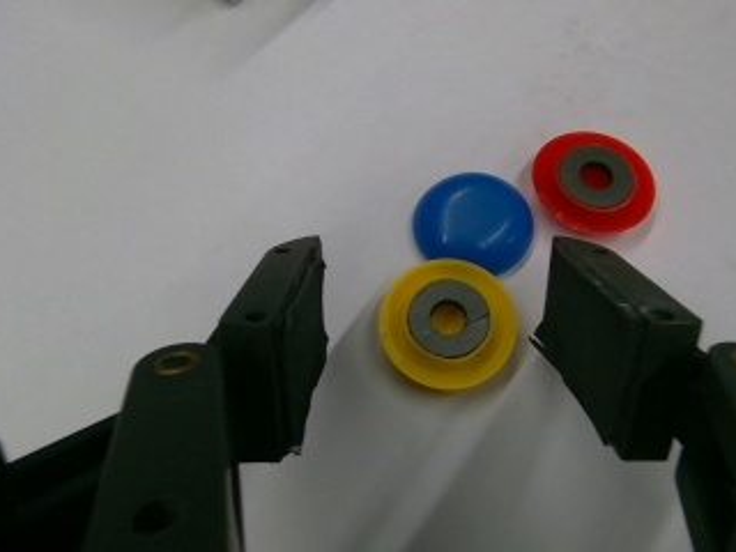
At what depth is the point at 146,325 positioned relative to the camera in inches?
4.85

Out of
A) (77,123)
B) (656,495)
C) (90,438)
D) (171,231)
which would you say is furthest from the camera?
(77,123)

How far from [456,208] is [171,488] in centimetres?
8.9

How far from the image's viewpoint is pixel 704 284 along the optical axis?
10.9 cm

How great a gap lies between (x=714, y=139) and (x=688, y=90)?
0.02 meters

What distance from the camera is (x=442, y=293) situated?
10.8 centimetres

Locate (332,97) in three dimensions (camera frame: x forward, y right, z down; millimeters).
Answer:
(146, -10, -52)

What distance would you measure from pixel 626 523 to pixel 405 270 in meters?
0.07

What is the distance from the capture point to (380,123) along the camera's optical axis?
0.458 ft

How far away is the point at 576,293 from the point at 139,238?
108mm

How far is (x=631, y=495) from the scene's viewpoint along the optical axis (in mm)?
95

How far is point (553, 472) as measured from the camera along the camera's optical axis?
98 mm

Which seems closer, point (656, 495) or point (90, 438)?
point (90, 438)

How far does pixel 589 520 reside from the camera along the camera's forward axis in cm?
9.4

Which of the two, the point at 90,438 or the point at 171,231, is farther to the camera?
the point at 171,231

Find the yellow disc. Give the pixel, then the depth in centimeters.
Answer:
(447, 323), 10.8 centimeters

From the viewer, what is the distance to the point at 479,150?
0.432 ft

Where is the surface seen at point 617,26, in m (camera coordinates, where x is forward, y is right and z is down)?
(0.144, 0.075, -0.075)
